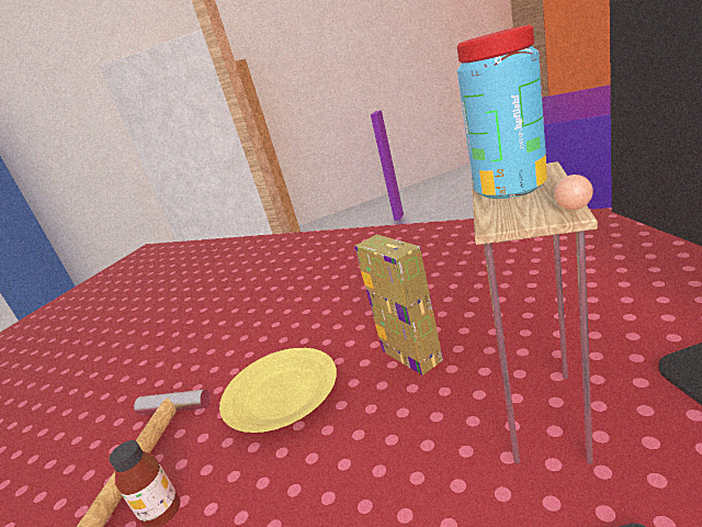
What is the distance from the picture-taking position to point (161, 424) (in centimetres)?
63.1

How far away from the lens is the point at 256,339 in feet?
2.639

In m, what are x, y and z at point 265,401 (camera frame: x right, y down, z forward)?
(-0.119, 0.193, 0.641)

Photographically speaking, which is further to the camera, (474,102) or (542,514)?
(542,514)

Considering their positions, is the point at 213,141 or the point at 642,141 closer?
the point at 642,141

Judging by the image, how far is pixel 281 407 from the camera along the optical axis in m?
0.621

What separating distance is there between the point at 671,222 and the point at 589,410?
0.887ft

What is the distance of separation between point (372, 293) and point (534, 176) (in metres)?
0.297

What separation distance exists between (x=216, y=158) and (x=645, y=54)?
84.50 inches

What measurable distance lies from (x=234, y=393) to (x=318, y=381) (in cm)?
12.4

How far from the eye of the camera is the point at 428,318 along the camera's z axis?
595mm

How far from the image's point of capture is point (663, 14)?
18.27 inches

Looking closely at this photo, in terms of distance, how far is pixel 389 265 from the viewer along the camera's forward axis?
1.826 ft

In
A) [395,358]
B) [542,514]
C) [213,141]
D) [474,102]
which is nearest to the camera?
[474,102]

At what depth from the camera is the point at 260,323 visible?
0.853 meters

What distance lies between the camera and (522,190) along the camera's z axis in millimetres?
386

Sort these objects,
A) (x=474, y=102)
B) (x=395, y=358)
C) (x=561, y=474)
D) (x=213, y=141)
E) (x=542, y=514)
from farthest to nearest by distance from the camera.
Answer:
(x=213, y=141) > (x=395, y=358) > (x=561, y=474) > (x=542, y=514) > (x=474, y=102)

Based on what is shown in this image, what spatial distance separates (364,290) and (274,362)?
24.0 centimetres

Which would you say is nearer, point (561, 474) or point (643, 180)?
point (561, 474)

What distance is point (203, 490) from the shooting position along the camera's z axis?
532 mm

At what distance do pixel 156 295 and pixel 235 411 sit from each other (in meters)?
0.583

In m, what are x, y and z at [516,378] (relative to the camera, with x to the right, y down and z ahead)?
(0.205, 0.142, 0.567)

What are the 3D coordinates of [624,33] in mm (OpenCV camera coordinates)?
(310, -260, 518)
